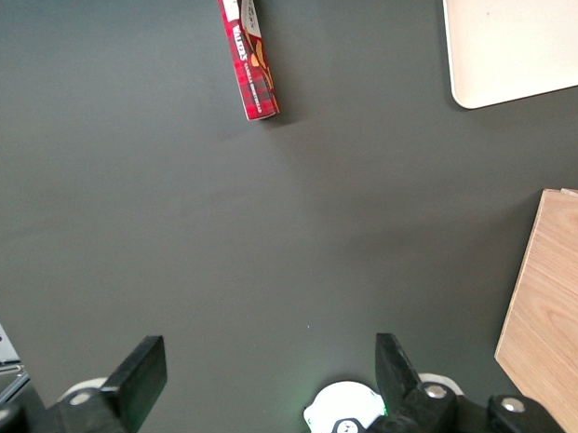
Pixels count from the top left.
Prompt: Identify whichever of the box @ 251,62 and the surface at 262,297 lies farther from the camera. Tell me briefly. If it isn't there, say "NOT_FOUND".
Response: The surface at 262,297 is deeper.

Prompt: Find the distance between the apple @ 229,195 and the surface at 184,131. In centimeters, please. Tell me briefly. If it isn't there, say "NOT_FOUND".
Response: NOT_FOUND

